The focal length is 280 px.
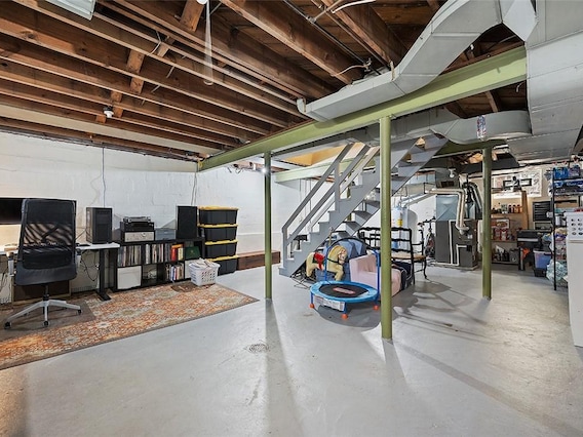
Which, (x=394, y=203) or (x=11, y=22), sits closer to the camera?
(x=11, y=22)

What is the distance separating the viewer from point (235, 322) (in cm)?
323

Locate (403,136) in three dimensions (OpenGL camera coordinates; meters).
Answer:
(1.44, 1.05, -3.59)

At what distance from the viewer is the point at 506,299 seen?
412 cm

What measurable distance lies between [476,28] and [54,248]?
4411 mm

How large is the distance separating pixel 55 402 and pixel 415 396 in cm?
241

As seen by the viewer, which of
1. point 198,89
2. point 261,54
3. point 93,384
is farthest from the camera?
point 198,89

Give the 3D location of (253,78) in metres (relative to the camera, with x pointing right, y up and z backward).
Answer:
(-0.39, 1.43, -2.82)

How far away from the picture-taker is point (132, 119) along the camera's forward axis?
3775mm

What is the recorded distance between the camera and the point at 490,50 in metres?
2.38

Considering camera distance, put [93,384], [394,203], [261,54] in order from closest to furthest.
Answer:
[93,384] → [261,54] → [394,203]

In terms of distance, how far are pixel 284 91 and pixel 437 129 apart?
5.95ft

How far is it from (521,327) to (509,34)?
114 inches

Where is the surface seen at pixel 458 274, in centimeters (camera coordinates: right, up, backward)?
(357, -120, -599)

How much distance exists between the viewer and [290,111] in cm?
342

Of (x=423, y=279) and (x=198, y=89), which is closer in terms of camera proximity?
(x=198, y=89)

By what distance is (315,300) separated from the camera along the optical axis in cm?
365

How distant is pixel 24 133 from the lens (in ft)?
13.4

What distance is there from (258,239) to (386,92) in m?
5.44

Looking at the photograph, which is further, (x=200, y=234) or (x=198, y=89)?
(x=200, y=234)

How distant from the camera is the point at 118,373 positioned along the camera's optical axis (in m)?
2.17

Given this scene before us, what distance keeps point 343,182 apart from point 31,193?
4.95 metres

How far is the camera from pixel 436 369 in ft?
7.28
